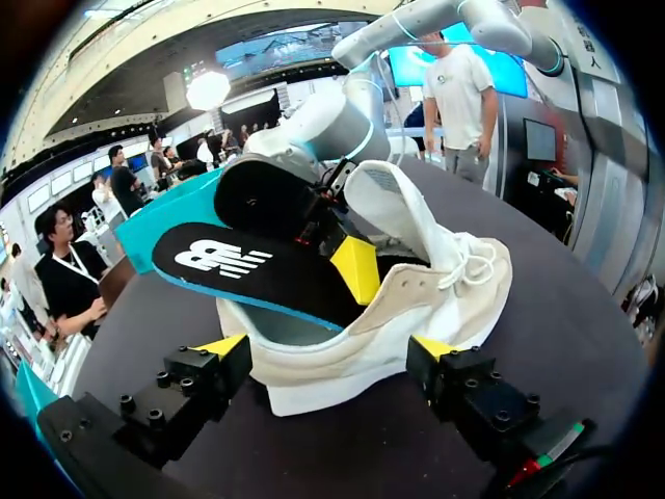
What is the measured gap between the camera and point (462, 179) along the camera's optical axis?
0.545m

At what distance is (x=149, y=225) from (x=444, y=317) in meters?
0.528

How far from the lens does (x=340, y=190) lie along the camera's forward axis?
0.179 metres

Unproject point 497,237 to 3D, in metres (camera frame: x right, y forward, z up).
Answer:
(0.284, 0.296, 0.029)

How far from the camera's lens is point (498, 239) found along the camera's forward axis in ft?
0.958

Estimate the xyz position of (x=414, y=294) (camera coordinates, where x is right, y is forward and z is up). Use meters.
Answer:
(0.047, 0.117, -0.023)

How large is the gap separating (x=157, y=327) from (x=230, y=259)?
276mm

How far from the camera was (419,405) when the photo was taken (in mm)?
138

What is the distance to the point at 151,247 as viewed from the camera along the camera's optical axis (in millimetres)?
381

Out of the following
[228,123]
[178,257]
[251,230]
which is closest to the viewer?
[178,257]

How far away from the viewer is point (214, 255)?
4.77 inches

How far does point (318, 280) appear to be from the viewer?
0.468ft

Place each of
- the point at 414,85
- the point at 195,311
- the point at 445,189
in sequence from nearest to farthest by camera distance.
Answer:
the point at 195,311
the point at 445,189
the point at 414,85

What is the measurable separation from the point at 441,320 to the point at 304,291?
3.79 inches

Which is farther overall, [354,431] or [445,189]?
[445,189]

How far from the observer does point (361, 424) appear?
13.6 centimetres

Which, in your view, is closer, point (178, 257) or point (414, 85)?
point (178, 257)

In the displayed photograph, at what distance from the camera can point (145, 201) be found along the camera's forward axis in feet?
6.952

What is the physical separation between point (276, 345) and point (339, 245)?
2.92 inches

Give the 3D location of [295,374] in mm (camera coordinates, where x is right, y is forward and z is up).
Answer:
(-22, 122, -75)

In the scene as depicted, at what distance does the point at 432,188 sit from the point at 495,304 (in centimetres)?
43.7

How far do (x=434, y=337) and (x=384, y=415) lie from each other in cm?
7.7
